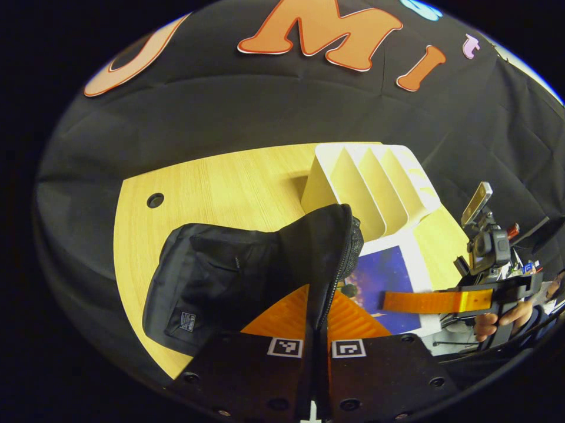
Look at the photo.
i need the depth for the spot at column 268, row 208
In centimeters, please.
about 47.4 centimeters

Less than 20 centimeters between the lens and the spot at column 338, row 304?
yes

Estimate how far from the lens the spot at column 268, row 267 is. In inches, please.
about 11.8 inches

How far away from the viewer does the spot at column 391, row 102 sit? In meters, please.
about 0.504 meters

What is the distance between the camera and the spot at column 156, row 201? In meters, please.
about 0.445 meters

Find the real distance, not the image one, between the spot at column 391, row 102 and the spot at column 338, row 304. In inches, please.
about 29.8 inches

